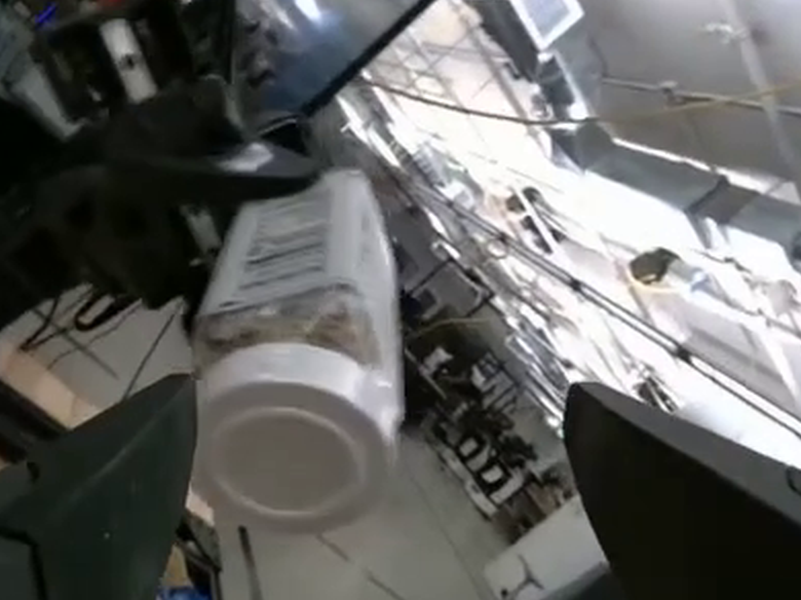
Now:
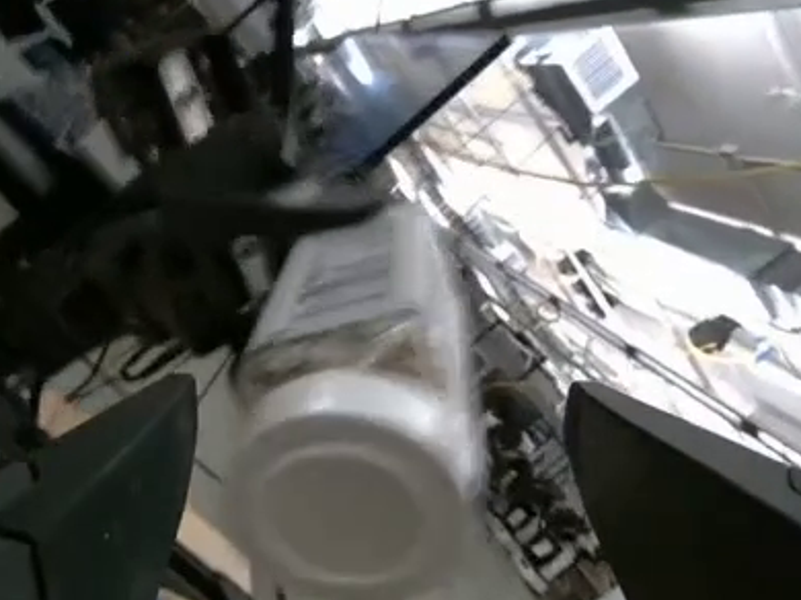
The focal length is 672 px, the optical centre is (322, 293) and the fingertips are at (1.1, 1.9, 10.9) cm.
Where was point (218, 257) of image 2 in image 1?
[168, 212]
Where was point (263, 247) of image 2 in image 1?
[210, 208]
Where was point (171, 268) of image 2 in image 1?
[122, 227]
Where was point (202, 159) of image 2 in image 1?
[147, 121]
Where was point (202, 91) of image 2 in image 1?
[143, 57]
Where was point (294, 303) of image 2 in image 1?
[241, 271]
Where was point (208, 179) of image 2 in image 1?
[154, 141]
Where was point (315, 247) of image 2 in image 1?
[258, 216]
